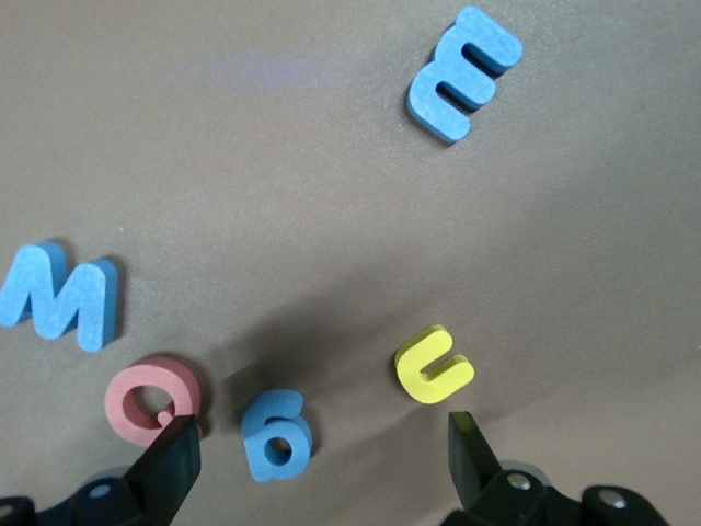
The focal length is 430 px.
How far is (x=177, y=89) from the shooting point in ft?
0.461

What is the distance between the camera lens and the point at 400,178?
14.6 centimetres

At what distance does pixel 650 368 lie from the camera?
15.9 centimetres

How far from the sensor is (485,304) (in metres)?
0.154

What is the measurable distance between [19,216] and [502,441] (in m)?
0.196

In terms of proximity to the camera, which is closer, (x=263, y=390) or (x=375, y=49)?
(x=375, y=49)

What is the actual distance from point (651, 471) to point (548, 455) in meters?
0.042

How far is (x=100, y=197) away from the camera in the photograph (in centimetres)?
14.6

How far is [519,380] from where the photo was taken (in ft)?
0.523

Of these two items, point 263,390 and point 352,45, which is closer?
point 352,45

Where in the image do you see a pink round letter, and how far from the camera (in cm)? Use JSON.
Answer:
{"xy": [153, 396], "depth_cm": 15.9}

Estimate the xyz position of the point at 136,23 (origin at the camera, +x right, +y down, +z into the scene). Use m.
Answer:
(-0.071, -0.079, 0.137)

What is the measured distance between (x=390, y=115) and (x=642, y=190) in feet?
0.302

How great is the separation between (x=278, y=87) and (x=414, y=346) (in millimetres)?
100

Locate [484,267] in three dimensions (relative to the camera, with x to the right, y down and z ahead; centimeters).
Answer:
(4.7, 0.1, 15.2)

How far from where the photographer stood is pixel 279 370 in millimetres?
158

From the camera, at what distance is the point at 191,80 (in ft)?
0.460
